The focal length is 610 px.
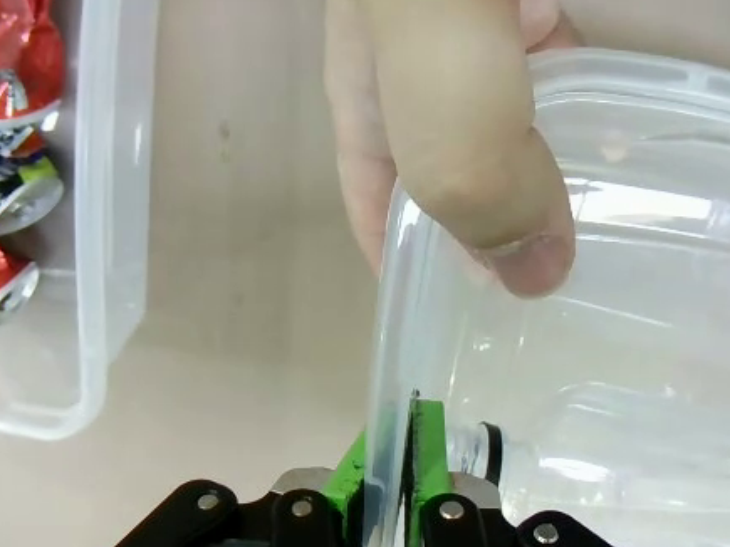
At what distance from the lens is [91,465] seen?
380mm

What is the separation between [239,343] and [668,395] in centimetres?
23.0

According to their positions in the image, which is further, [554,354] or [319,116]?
[319,116]

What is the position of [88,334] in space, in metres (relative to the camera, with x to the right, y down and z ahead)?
(-0.116, 0.025, 0.236)

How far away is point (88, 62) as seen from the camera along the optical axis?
213 millimetres

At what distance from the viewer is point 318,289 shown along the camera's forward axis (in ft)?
1.063

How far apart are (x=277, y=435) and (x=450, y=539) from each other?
270 mm

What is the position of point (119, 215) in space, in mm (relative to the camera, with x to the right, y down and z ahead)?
(-136, -33, 320)

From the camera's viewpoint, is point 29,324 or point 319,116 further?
point 29,324

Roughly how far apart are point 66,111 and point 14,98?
49 millimetres

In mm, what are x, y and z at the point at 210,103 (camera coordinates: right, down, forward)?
(-80, -89, 302)

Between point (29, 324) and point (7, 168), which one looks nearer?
point (7, 168)

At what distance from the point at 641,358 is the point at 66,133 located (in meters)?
0.326

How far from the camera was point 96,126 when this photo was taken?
223 mm

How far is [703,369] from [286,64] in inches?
9.97

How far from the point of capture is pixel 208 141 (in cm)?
30.8

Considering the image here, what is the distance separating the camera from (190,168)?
31.3 centimetres

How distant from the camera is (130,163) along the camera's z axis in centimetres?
31.3

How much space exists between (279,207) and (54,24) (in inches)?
6.69

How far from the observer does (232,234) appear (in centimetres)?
32.1

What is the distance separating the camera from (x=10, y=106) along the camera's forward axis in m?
0.261
